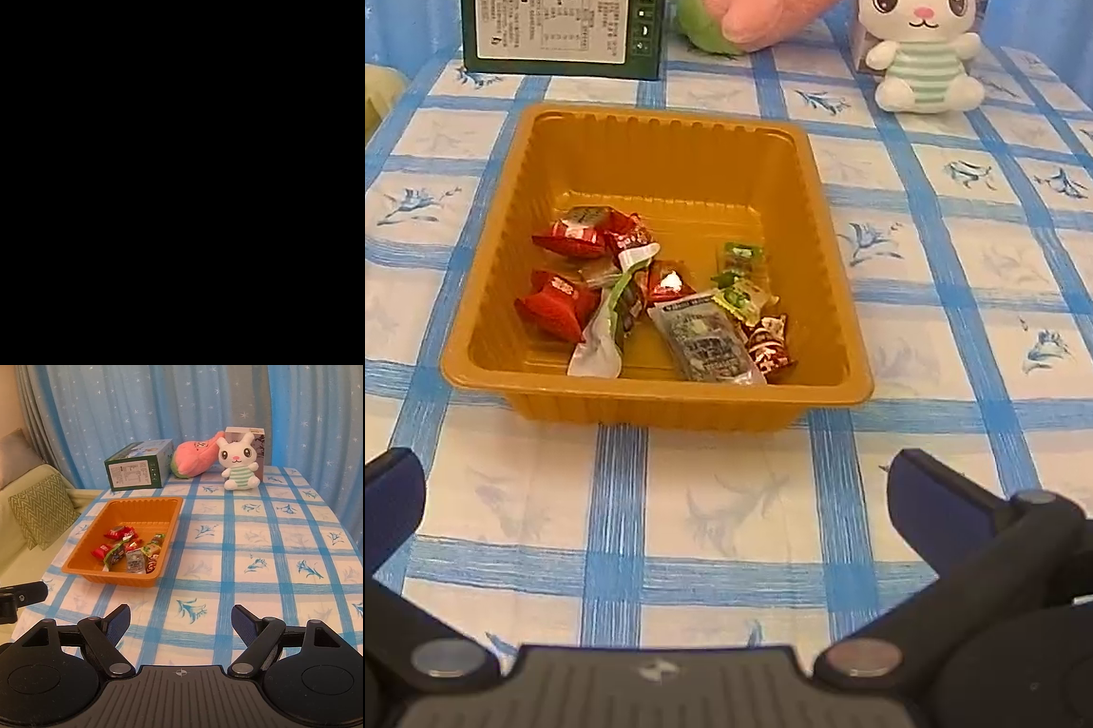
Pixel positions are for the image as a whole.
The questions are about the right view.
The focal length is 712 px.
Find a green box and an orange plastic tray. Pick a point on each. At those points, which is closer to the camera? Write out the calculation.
Green box: pixel (564, 9), depth: about 65.4 cm
Orange plastic tray: pixel (659, 140), depth: about 53.0 cm
Comparison: 53.0 < 65.4
Closer: orange plastic tray
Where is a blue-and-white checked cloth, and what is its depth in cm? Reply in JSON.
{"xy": [1009, 271], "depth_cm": 51.9}
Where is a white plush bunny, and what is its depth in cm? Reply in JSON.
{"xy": [924, 29], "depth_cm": 63.8}
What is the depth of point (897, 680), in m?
0.06
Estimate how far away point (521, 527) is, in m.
0.34
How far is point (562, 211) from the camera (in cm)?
53.6
